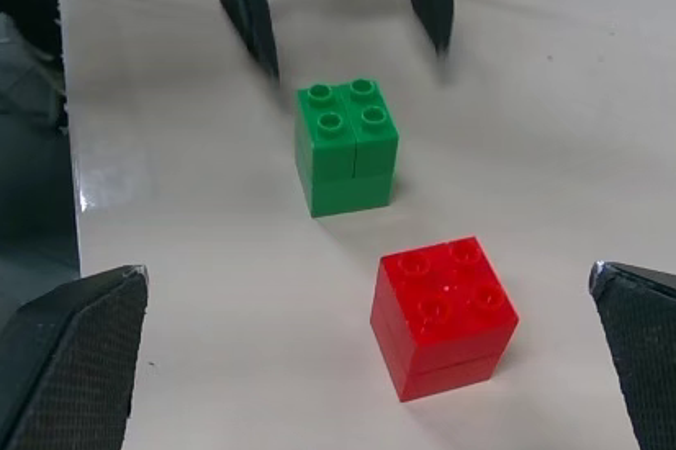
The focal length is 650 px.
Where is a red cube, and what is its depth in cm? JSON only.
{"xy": [442, 313], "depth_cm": 17.5}
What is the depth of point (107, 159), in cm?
25.7
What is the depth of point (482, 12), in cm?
31.8
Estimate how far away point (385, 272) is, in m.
0.18
